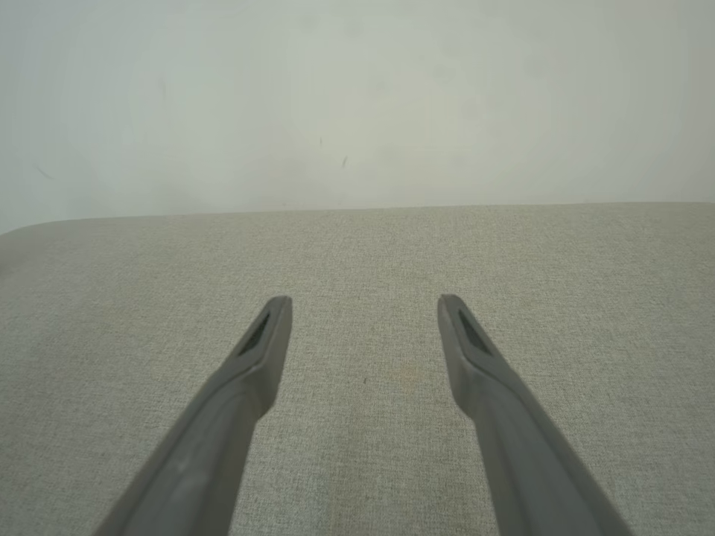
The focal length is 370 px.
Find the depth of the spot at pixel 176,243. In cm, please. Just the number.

40.1

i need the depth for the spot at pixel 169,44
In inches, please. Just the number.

20.1

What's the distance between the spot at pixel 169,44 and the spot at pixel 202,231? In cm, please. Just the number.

29.9

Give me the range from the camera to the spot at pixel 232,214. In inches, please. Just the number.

18.4

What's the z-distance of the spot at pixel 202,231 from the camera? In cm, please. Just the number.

42.1

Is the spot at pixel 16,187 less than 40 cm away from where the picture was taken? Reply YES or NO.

NO.

